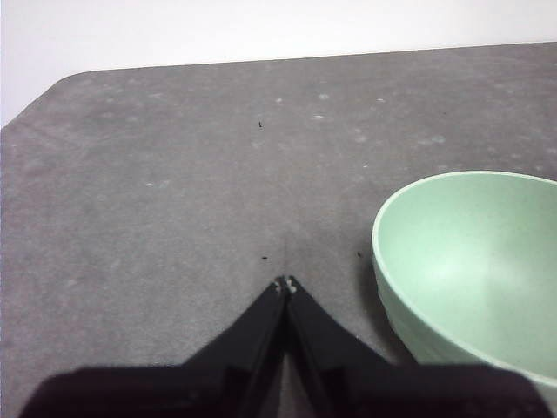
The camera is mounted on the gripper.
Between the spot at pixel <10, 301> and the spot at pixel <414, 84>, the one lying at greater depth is the spot at pixel <414, 84>.
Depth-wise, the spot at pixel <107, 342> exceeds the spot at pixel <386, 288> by 6.2 centimeters.
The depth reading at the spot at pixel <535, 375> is 14.1 centimeters.
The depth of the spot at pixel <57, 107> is 57.8 centimeters.
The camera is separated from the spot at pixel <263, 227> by 33.2 centimeters.
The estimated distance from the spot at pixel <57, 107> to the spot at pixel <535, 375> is 64.1 centimeters.
